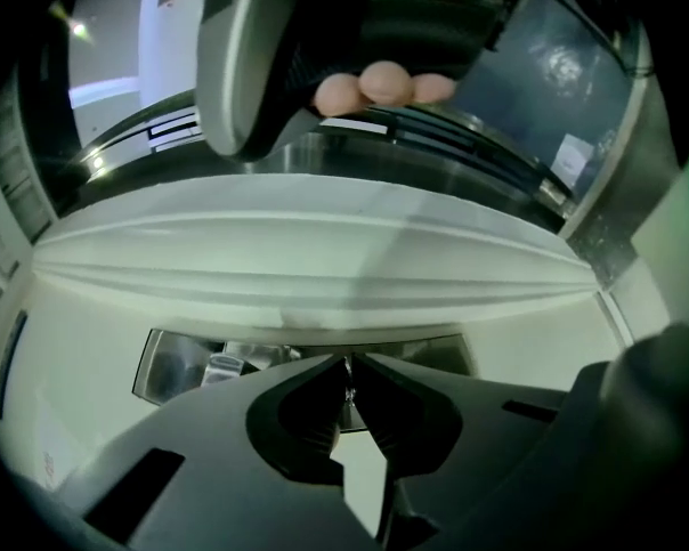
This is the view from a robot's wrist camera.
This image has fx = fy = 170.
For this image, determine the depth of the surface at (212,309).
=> 12.4 centimeters.
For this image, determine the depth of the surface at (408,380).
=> 6.8 centimeters.
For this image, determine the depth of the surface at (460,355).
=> 15.2 centimeters.
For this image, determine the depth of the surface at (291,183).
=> 27.8 centimeters.
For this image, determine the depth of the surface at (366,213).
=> 17.9 centimeters.
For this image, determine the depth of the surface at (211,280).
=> 12.9 centimeters.
